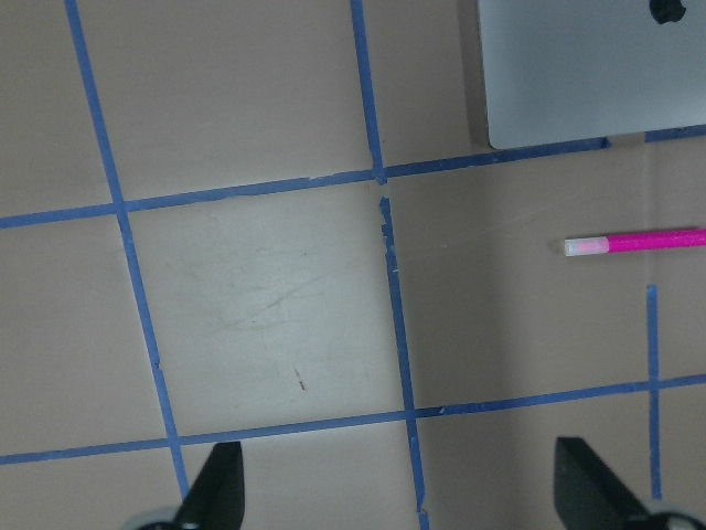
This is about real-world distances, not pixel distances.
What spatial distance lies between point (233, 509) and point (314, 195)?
0.351 metres

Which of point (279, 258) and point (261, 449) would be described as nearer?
point (279, 258)

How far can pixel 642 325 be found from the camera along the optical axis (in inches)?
19.22

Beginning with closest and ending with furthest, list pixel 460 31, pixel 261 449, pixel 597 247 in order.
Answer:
pixel 460 31 < pixel 597 247 < pixel 261 449

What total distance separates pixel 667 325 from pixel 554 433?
0.497 feet

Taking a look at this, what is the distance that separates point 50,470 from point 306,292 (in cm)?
33.1

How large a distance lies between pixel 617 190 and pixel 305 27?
31.1 centimetres

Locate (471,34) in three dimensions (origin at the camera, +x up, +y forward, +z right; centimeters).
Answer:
(19.3, 43.0, 9.6)

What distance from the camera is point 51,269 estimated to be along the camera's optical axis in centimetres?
47.9

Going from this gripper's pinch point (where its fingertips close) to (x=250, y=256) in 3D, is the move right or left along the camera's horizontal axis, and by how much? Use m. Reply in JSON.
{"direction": "left", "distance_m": 0.111}

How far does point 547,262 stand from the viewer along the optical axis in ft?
1.555

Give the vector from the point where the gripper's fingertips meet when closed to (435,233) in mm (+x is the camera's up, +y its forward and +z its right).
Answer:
(86, 307, 59)

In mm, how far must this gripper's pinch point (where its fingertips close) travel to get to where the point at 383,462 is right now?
386

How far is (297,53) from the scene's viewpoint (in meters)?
0.435

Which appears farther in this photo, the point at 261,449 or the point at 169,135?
the point at 261,449

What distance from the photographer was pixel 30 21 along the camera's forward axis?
0.432 m

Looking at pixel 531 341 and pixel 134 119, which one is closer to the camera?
pixel 134 119

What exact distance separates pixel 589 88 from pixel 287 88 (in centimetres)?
25.9

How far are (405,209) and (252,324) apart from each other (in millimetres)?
181

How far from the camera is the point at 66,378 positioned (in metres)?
0.502

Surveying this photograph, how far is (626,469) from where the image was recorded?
51.8 cm

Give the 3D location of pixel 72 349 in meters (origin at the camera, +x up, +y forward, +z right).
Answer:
(-0.083, 0.496, -0.278)

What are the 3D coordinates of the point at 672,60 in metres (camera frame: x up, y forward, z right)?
(0.172, 0.429, 0.266)

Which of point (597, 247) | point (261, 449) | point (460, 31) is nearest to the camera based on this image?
point (460, 31)

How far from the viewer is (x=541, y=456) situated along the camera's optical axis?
0.515 m

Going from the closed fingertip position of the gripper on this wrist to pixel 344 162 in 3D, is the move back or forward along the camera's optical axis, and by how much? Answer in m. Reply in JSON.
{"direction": "forward", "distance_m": 0.295}

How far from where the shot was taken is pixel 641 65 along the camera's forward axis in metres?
0.430
